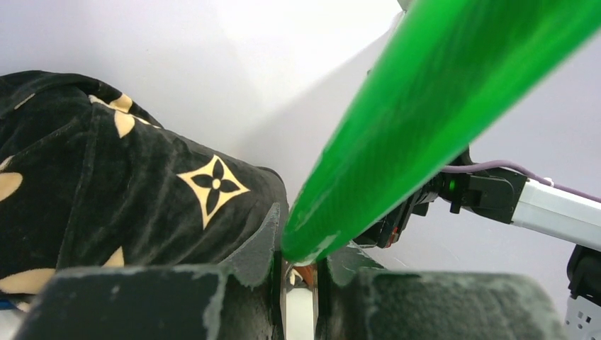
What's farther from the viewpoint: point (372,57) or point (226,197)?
point (372,57)
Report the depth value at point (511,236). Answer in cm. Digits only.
76.4
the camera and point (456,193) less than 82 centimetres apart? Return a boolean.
True
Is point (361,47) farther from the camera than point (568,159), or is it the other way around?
point (361,47)
